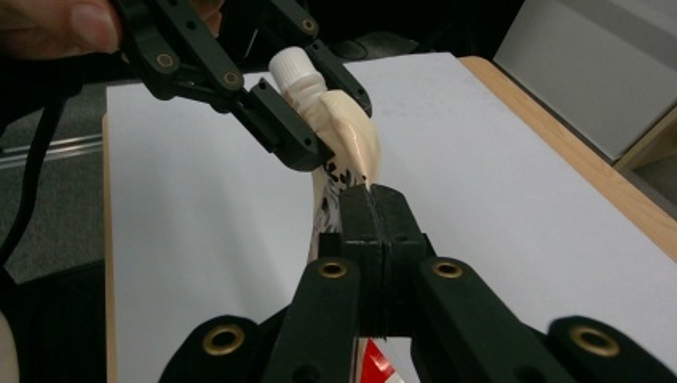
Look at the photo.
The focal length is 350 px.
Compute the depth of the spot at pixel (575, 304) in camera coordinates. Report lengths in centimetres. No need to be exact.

about 30 cm

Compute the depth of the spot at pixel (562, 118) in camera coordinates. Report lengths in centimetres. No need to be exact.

about 143 cm

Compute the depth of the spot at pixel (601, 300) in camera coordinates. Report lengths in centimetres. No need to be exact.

about 31 cm

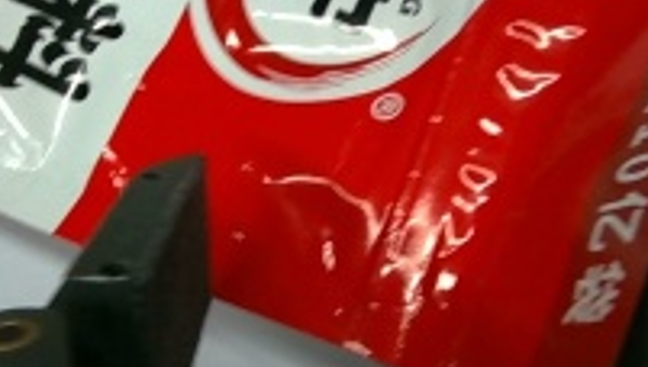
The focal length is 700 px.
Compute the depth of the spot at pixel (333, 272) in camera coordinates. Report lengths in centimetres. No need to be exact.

about 11 cm

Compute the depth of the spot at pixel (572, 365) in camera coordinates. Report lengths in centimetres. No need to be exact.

about 8 cm

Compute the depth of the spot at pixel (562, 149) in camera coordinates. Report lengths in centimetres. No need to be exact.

about 11 cm

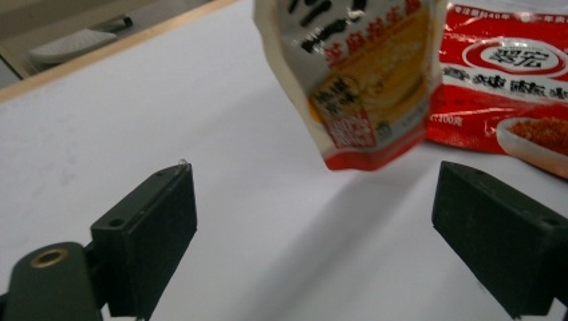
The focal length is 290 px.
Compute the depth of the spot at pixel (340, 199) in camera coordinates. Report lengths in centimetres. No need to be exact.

about 20 cm

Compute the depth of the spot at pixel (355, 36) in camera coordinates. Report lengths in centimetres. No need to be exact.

about 12 cm

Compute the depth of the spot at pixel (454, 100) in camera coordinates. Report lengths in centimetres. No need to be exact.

about 22 cm

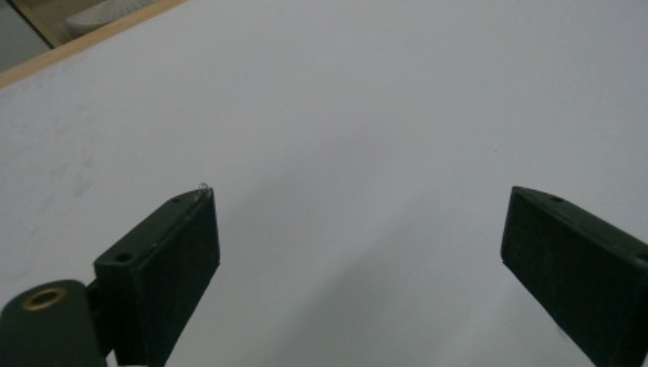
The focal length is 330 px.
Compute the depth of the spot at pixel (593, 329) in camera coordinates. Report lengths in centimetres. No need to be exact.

about 7 cm

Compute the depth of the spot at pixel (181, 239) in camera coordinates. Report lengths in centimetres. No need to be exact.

about 8 cm

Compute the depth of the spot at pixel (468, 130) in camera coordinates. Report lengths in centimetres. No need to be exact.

about 19 cm

